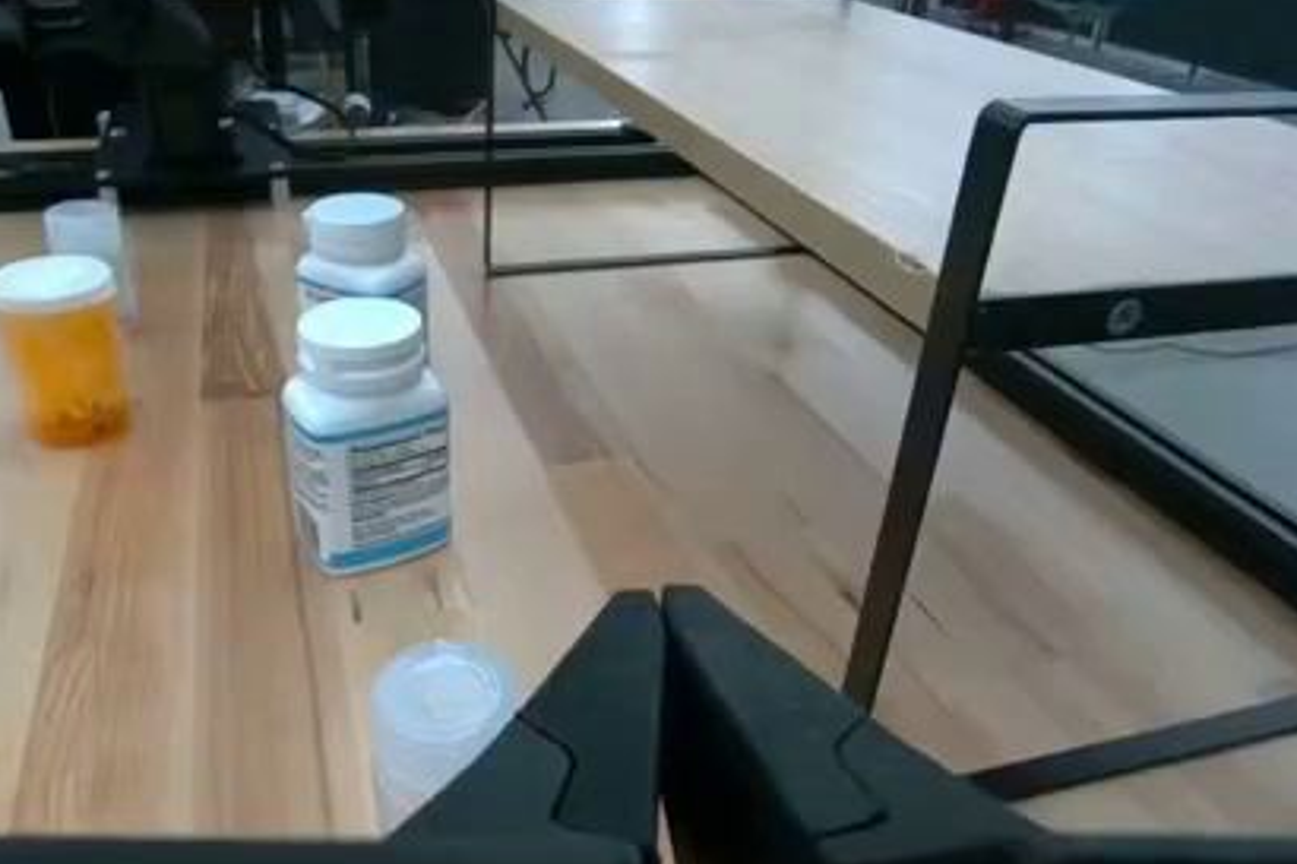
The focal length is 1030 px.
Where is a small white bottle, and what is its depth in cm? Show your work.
Position in the image: (362, 264)
Edge pixels: (309, 249), (420, 257)
Size in pixels = √((420 - 309)² + (257 - 249)²) = 111 px
True size ≈ 4.5 cm
Depth = focal length · true size / size in pixels = 1030 · 4.5 / 111 = 41.8 cm
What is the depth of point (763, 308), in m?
0.560
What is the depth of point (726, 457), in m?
0.423
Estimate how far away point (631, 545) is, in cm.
36.8
